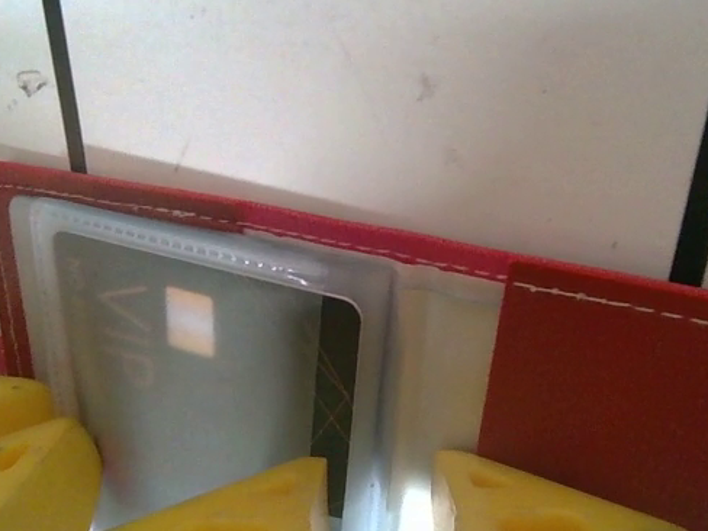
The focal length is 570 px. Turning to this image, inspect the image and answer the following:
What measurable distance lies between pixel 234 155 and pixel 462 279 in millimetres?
41

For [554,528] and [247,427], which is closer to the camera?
[554,528]

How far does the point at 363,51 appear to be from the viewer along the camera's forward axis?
3.04 inches

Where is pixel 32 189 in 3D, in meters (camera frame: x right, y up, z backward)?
(-0.058, 0.014, -0.105)

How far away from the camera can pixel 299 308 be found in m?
0.083

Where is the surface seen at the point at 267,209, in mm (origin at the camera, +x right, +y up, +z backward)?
(-13, 9, -90)

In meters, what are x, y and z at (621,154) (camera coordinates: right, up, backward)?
(0.033, 0.014, -0.069)

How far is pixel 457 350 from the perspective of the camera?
0.081m

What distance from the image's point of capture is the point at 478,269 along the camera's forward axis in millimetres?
77

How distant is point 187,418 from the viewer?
100 mm

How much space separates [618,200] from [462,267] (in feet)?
0.070

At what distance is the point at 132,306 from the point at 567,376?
0.069 m

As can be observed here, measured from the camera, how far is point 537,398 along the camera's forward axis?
7.7 cm

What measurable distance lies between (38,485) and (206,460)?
2.6cm

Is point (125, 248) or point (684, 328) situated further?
point (125, 248)

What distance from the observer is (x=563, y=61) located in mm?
68

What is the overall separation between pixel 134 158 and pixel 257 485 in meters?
0.058

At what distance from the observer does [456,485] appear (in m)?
0.077

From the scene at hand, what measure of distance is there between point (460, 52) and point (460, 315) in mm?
35

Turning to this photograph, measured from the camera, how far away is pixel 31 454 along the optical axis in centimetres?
9.4
